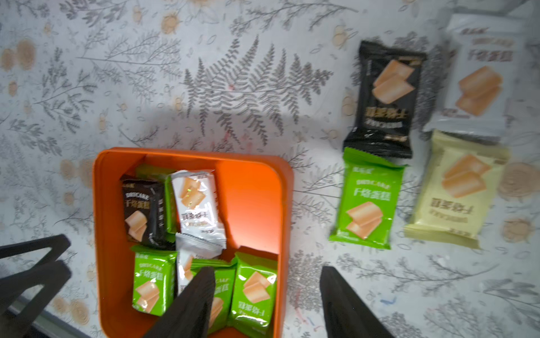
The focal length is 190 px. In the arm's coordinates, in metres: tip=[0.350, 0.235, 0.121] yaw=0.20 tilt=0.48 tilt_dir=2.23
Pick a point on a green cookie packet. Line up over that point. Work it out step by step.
Green cookie packet: at (372, 181)
Where the gripper would land: (283, 238)
Gap right in the image ~ 0.072 m
Gap up in the image ~ 0.038 m
Image right, in the arm's axes = (cos(yaw), sin(yaw)) = (cos(0.20), sin(0.20)) = (0.980, 0.199)
Image up, in the arm's axes = (-sin(yaw), cos(yaw)) = (-0.199, 0.980)
Move = gap right * image right + gap up * image up = 0.072 * (0.980, 0.199) + 0.038 * (-0.199, 0.980) = (0.063, 0.052) m
New position = tip + move = (0.350, 0.235) + (0.063, 0.052) = (0.413, 0.287) m
Length of the move = sqrt(0.063**2 + 0.052**2) = 0.082 m
Lined up already (within 0.02 m)? 0.082 >= 0.02, so no
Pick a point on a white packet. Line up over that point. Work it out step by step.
White packet: at (486, 39)
Where the gripper would land: (283, 238)
Gap right in the image ~ 0.141 m
Gap up in the image ~ 0.136 m
Image right, in the arm's axes = (cos(yaw), sin(yaw)) = (cos(0.20), sin(0.20)) = (0.980, 0.199)
Image up, in the arm's axes = (-sin(yaw), cos(yaw)) = (-0.199, 0.980)
Move = gap right * image right + gap up * image up = 0.141 * (0.980, 0.199) + 0.136 * (-0.199, 0.980) = (0.111, 0.161) m
New position = tip + move = (0.350, 0.235) + (0.111, 0.161) = (0.461, 0.396) m
Length of the move = sqrt(0.111**2 + 0.161**2) = 0.196 m
Lined up already (within 0.02 m)? 0.196 >= 0.02, so no
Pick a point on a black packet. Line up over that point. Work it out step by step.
Black packet: at (377, 135)
Where the gripper would land: (283, 238)
Gap right in the image ~ 0.074 m
Gap up in the image ~ 0.075 m
Image right, in the arm's axes = (cos(yaw), sin(yaw)) = (cos(0.20), sin(0.20)) = (0.980, 0.199)
Image up, in the arm's axes = (-sin(yaw), cos(yaw)) = (-0.199, 0.980)
Move = gap right * image right + gap up * image up = 0.074 * (0.980, 0.199) + 0.075 * (-0.199, 0.980) = (0.058, 0.088) m
New position = tip + move = (0.350, 0.235) + (0.058, 0.088) = (0.408, 0.323) m
Length of the move = sqrt(0.058**2 + 0.088**2) = 0.105 m
Lined up already (within 0.02 m)? 0.105 >= 0.02, so no
